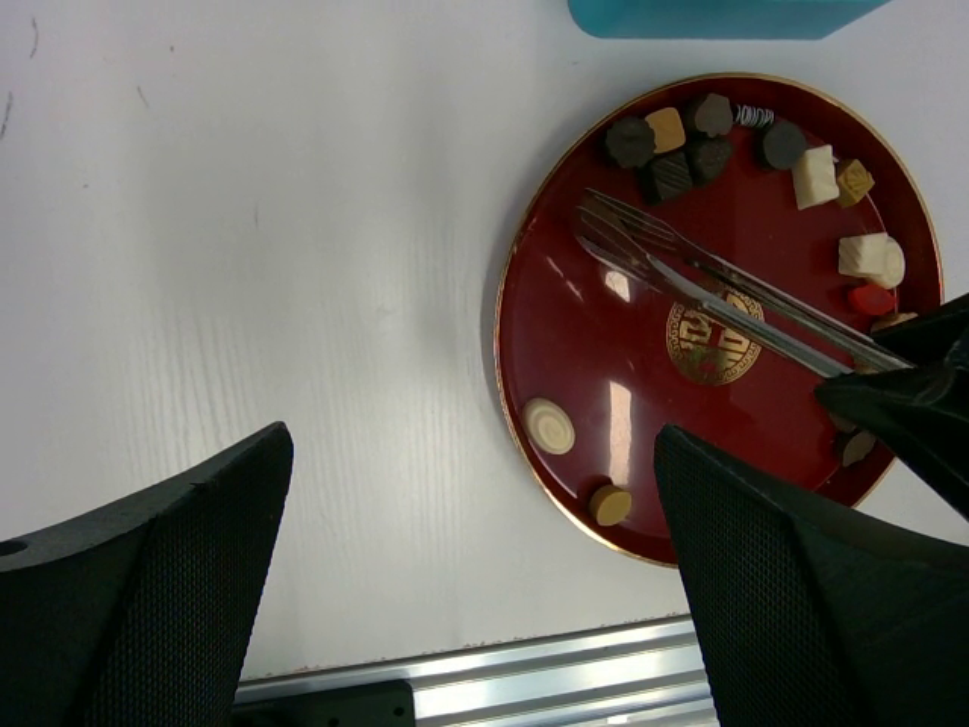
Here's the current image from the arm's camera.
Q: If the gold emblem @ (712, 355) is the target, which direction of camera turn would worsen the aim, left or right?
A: Left.
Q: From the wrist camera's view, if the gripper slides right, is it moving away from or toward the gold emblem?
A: Toward.
